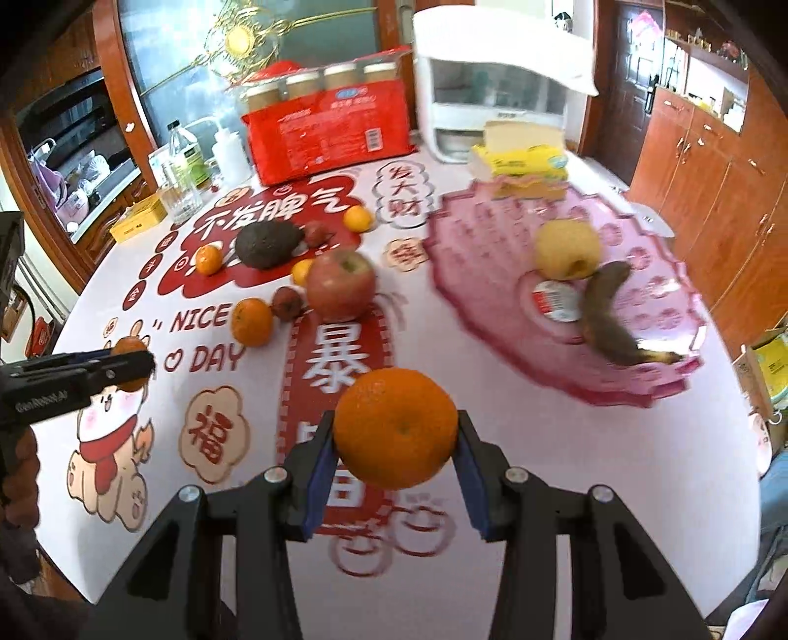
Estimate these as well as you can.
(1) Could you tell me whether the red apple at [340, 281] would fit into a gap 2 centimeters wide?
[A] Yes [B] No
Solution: B
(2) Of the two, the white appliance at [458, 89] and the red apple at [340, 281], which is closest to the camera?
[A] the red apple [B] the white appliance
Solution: A
